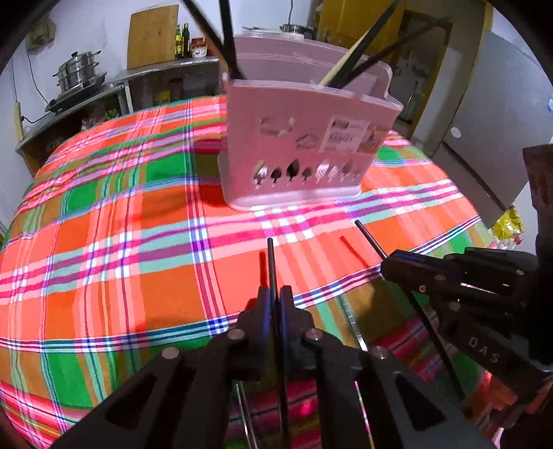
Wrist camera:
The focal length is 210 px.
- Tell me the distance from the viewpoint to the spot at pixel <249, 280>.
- around 5.7 in
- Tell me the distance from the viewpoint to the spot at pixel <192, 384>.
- around 2.0 in
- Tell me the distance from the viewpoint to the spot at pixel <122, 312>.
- around 4.4 in
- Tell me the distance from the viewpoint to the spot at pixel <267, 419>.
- around 3.6 in
